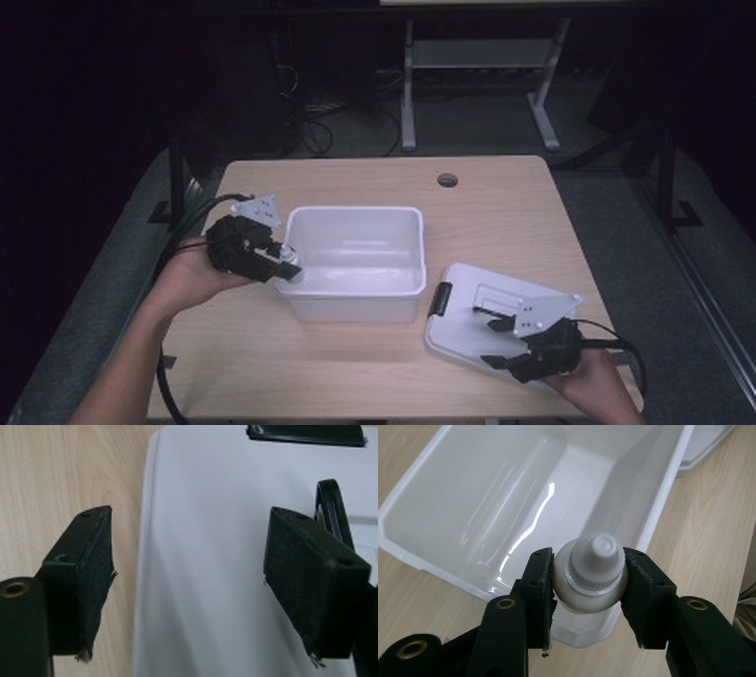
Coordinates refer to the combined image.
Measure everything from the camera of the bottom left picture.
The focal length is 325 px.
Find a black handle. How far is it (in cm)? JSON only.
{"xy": [328, 509], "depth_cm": 11.8}
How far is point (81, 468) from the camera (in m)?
0.197
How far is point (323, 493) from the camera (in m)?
0.124
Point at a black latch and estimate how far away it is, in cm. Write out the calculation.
Position in the image: (305, 428)
Opposite edges: (246, 426), (362, 434)
Size in pixels = √((362 − 246)² + (434 − 426)²) = 116 px
True size ≈ 6.7 cm
Depth = focal length × true size ÷ size in pixels = 325 × 6.7 ÷ 116 = 18.8 cm
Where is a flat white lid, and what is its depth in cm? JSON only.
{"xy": [215, 497], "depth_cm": 16.3}
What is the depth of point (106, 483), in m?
0.194
